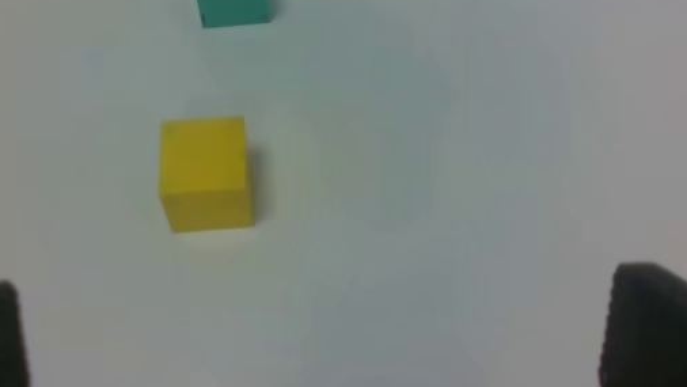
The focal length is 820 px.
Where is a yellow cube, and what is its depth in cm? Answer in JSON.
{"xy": [202, 162], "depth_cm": 36.7}
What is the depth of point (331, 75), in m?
0.447
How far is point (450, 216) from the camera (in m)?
0.390
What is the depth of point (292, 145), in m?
0.419
